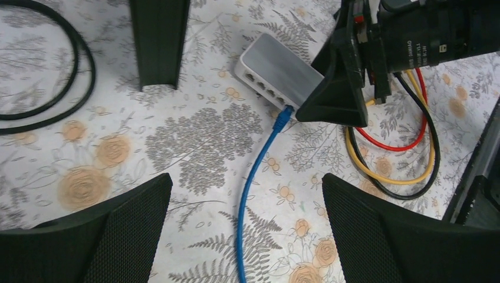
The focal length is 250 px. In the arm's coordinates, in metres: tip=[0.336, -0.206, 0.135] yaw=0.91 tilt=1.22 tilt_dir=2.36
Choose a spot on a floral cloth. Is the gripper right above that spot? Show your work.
Floral cloth: pixel (190, 132)
Where the gripper would land: (210, 199)
Error right in the image ≈ -0.026 m
Error up in the image ≈ 0.070 m
Image right, in the arm's axes = (cos(yaw), sin(yaw)) = (cos(0.91), sin(0.91)) = (0.614, 0.790)
Image up, in the arm's axes = (-sin(yaw), cos(yaw)) = (-0.790, 0.614)
Move = error right × image right + error up × image up = -0.026 × (0.614, 0.790) + 0.070 × (-0.790, 0.614) = (-0.071, 0.022) m
Target = tip + move = (0.336, -0.206) + (-0.071, 0.022) = (0.265, -0.184) m
Length of the move = √((-0.071)² + 0.022²) = 0.074 m
Lined up (within 0.02 m)? 0.074 ≥ 0.02, so no
